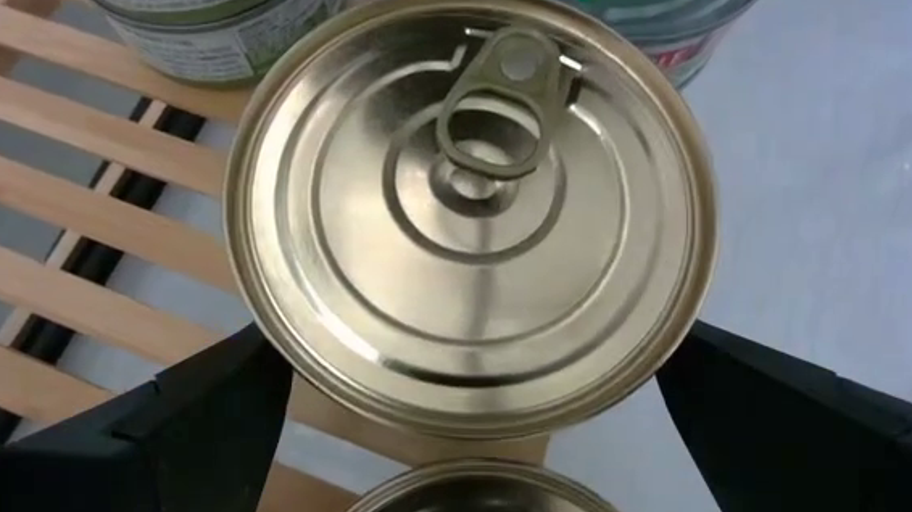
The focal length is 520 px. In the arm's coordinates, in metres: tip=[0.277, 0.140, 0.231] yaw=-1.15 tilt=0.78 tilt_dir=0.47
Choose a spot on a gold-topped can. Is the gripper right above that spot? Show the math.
Gold-topped can: pixel (469, 202)
Where the gripper would land: (473, 338)
Gap right in the picture ≈ -0.001 m
Gap up in the picture ≈ 0.020 m
Picture right, in the arm's axes = (cos(yaw), sin(yaw)) = (cos(-1.15), sin(-1.15)) = (0.408, -0.913)
Picture up, in the arm's axes = (-sin(yaw), cos(yaw)) = (0.913, 0.408)
Move = gap right × picture right + gap up × picture up = -0.001 × (0.408, -0.913) + 0.020 × (0.913, 0.408) = (0.018, 0.009) m
New position = tip + move = (0.277, 0.140) + (0.018, 0.009) = (0.295, 0.149) m
Length of the move = √(0.018² + 0.009²) = 0.02012 m
Lined up (within 0.02 m)? 0.02012 ≥ 0.02, so no
